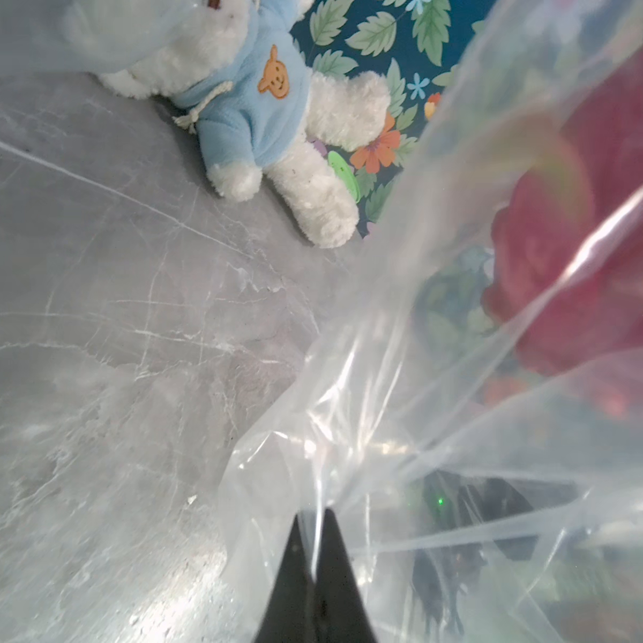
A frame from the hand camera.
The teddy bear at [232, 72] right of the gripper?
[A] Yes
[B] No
B
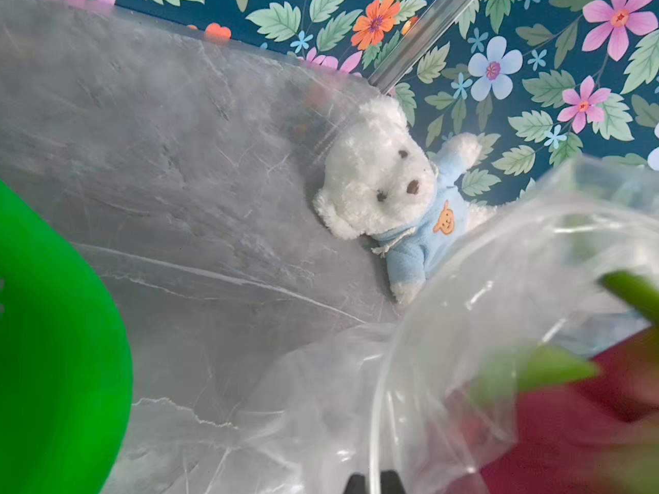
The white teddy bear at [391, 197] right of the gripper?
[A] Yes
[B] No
A
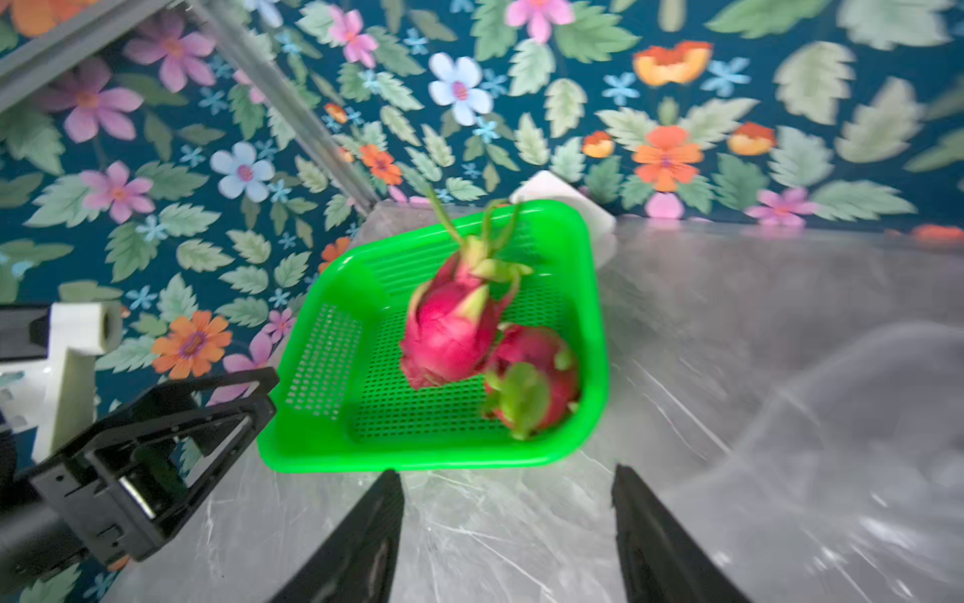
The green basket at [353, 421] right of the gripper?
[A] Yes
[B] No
B
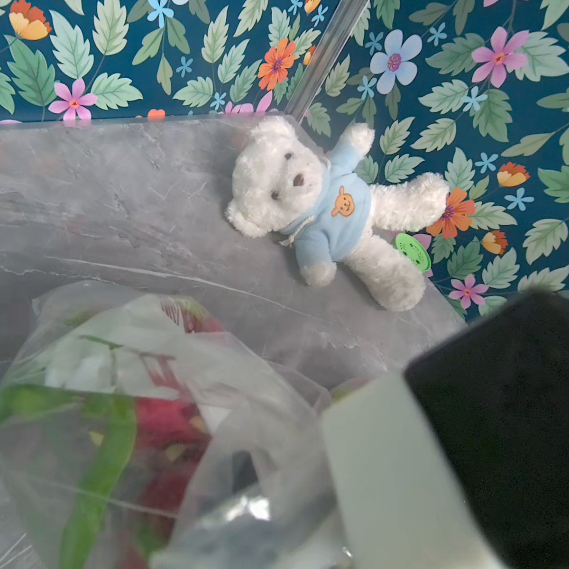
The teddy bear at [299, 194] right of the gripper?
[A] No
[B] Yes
B
